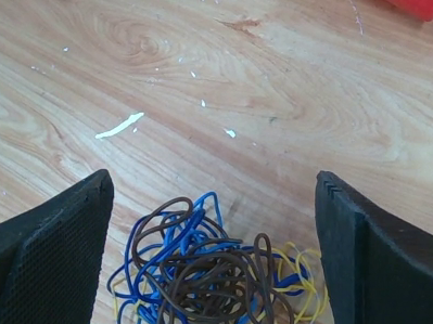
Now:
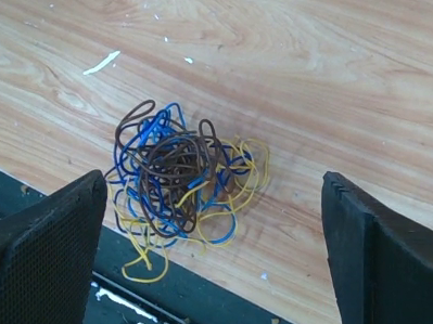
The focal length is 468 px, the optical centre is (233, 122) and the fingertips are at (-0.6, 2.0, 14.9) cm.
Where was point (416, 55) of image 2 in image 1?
out of view
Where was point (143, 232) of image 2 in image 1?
out of view
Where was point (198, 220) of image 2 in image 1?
out of view
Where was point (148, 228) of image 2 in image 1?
out of view
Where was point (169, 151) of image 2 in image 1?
[204, 268]
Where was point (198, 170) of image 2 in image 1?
[242, 303]
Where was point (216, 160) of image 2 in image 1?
[265, 281]
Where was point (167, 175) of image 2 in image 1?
[198, 304]
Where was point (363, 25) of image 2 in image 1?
out of view
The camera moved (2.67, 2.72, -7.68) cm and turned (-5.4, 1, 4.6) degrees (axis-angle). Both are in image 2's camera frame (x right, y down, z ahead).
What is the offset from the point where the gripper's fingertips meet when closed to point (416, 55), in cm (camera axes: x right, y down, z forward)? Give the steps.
In image 1: out of view, so can't triangulate
Depth ≈ 31.8 cm
Right of the camera = (x - centre x) * depth / focal length = (416 - 233) * 31.8 / 468 = 12.4 cm
Down from the camera = (y - centre y) * depth / focal length = (55 - 122) * 31.8 / 468 = -4.6 cm
Offset = (right, down, depth) - fingertips = (12.4, -4.6, 31.8) - (-0.6, 2.0, 14.9) = (13.0, -6.6, 16.9) cm
Would closing now pinch that exact spot? no
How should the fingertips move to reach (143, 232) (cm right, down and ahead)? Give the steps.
In image 1: out of view, so can't triangulate
Depth ≈ 33.2 cm
Right of the camera = (x - centre x) * depth / focal length = (143 - 233) * 33.2 / 468 = -6.4 cm
Down from the camera = (y - centre y) * depth / focal length = (232 - 122) * 33.2 / 468 = 7.8 cm
Offset = (right, down, depth) - fingertips = (-6.4, 7.8, 33.2) - (-0.6, 2.0, 14.9) = (-5.8, 5.8, 18.3) cm
Would closing now pinch that exact spot? no
